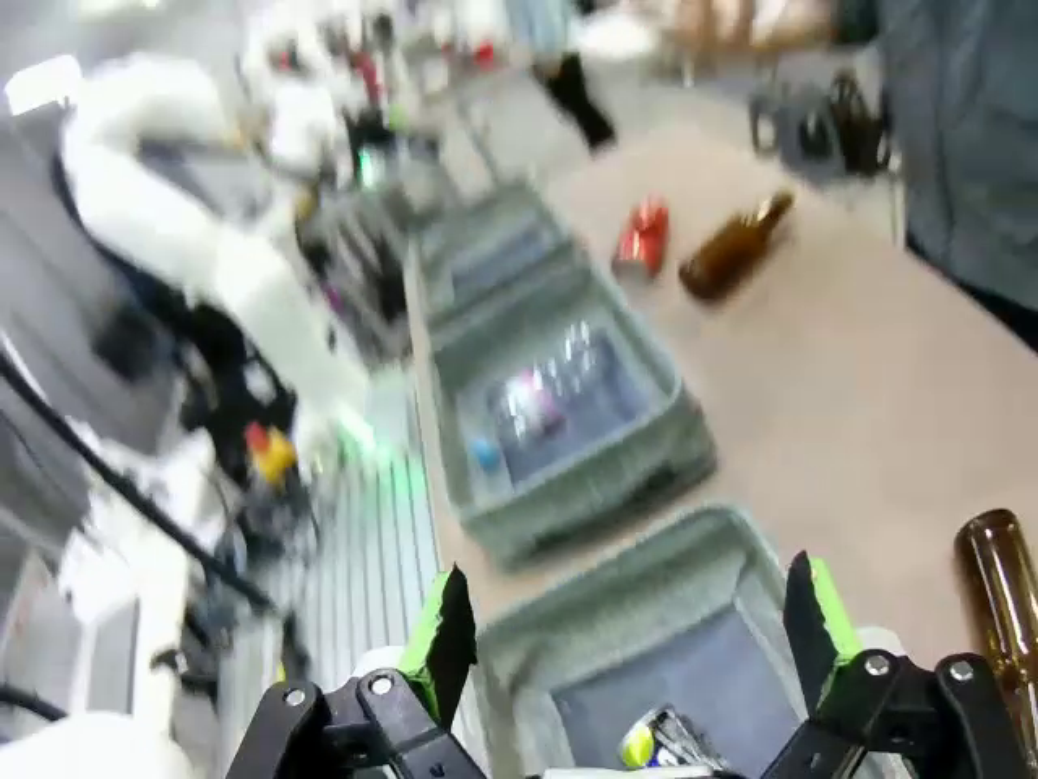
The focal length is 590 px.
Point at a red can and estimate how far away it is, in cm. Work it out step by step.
Position in the image: (644, 234)
Opposite edges: (621, 231), (666, 244)
Apparent size = √((666 - 621)² + (244 - 231)²) = 47 px
True size ≈ 5.8 cm
Distance from the camera = focal length × true size / apparent size = 590 × 5.8 / 47 = 72.8 cm
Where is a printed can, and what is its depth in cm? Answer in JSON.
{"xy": [665, 740], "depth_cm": 31.3}
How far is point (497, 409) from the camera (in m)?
0.655
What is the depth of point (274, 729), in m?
0.083
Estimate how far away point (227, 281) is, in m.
0.854
